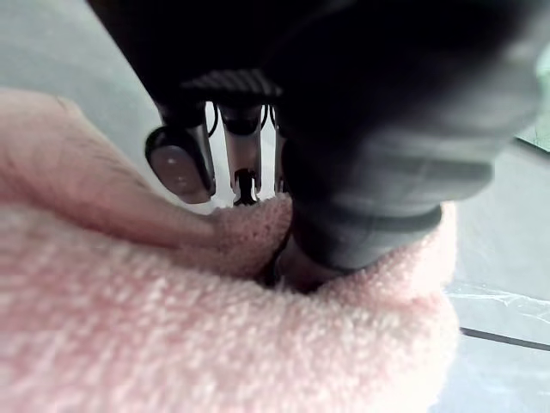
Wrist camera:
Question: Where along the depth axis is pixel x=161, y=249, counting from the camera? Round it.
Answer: 9cm

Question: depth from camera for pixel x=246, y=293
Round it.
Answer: 8cm

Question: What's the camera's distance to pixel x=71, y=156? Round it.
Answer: 9cm

